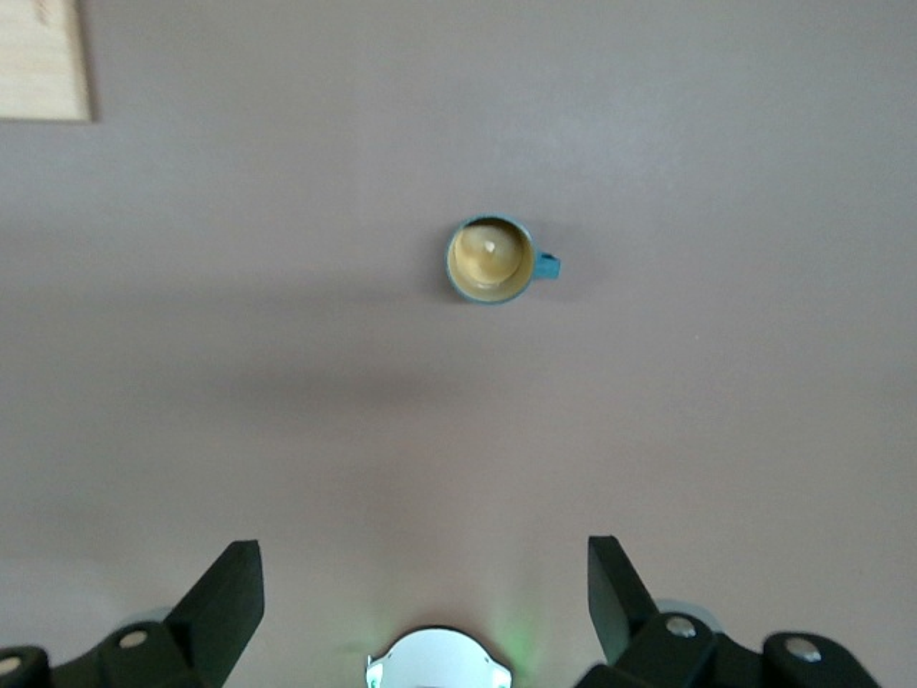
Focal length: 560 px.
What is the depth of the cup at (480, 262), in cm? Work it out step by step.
Physical span ≈ 9.3 cm
Edge pixels: (450, 277), (532, 239)
Span in pixels = √((532 - 450)² + (277 - 239)²) = 90 px
Distance from the camera = focal length × physical span / span in pixels = 560 × 9.3 / 90 = 57.9 cm
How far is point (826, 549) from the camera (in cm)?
65.6
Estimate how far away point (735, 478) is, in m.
0.64
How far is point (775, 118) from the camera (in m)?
0.54
